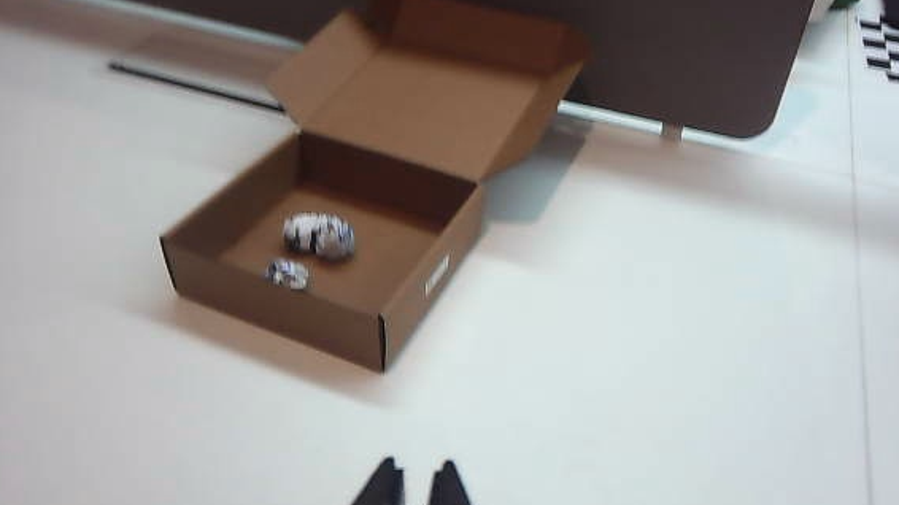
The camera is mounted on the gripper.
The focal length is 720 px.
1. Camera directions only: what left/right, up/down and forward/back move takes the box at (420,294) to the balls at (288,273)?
11.1 centimeters to the left, 1.5 centimeters up, 1.9 centimeters forward
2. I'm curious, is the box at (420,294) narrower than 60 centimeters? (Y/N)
Y
